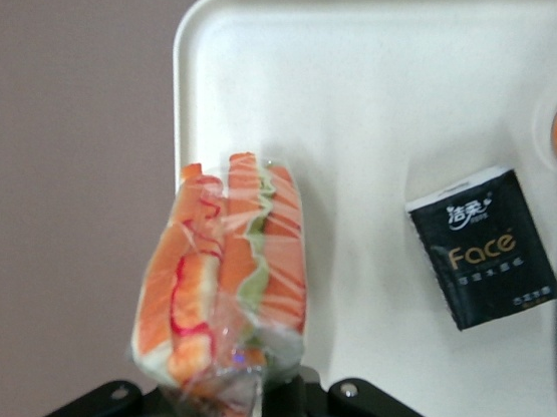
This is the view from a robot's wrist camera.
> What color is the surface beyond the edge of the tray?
Plain grayish brown
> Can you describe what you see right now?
A clear plastic-wrapped item with orange, white and green parts is at my gripper, over a white tray that holds a black packet labeled 'Face'.
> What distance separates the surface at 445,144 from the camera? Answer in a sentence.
The surface at 445,144 sits 8 inches from the camera.
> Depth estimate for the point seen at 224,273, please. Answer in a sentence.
As far as I can tell, the point seen at 224,273 is 4 inches from the camera.
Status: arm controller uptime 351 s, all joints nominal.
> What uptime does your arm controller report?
351 s
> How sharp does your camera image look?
Slightly soft and grainy
